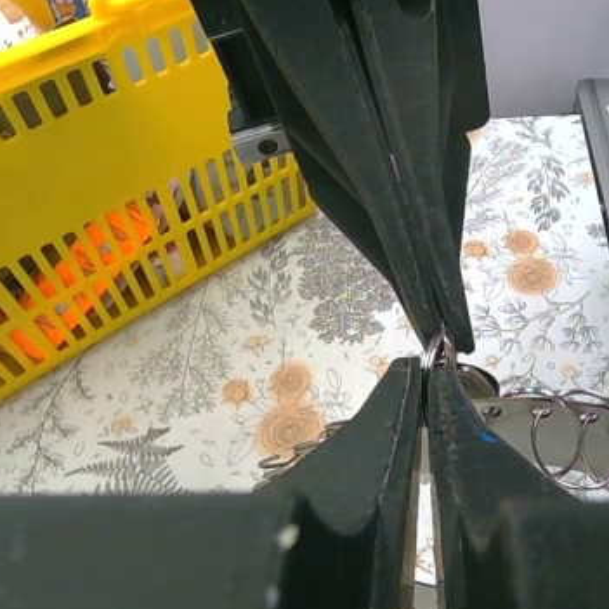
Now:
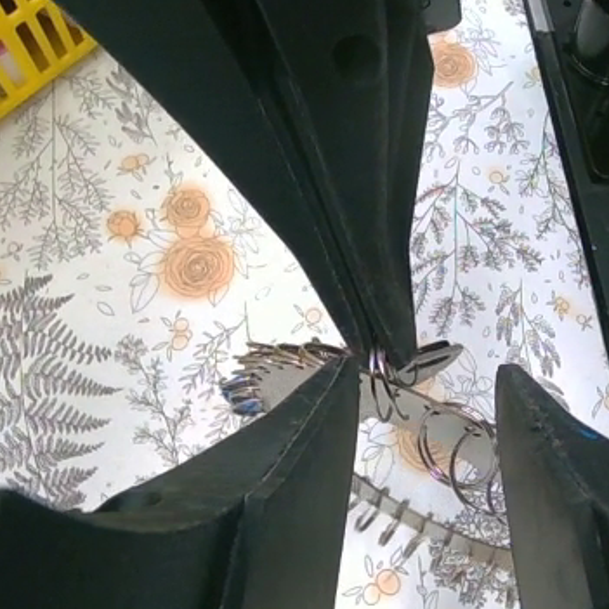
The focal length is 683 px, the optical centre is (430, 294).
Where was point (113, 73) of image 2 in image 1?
[254, 273]
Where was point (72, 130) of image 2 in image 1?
[212, 314]
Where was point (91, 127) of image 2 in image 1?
[228, 313]
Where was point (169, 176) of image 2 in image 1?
[281, 354]
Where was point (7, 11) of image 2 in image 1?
[183, 220]
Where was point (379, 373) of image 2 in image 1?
moved
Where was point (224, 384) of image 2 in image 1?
hidden
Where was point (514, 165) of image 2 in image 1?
[587, 362]
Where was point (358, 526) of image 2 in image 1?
out of view
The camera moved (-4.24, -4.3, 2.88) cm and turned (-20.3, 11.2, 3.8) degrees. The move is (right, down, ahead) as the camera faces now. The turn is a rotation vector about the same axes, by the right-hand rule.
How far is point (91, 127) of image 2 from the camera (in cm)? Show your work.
Same point in image 1: (228, 313)
Lens distortion: small
Corrected for the turn = (228, 313) rotated by (20.3, -11.2, -3.8) degrees = (48, 74)
Shift in y = 74 − 127 = -53 px
Pixels from centre = 74 − 294 = -220 px
Depth = (focal length × move down − pixels from centre × move ahead) / shift = (683 × (-4.3) − (-220) × 2.88) / (-53) = (-2936.9 − (-633.6)) / (-53) = -2303.3 / (-53) = 43.5 cm
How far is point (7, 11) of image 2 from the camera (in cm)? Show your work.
Same point in image 1: (183, 220)
Lens distortion: too large to triangulate
Estimated depth ≈ 38.7 cm
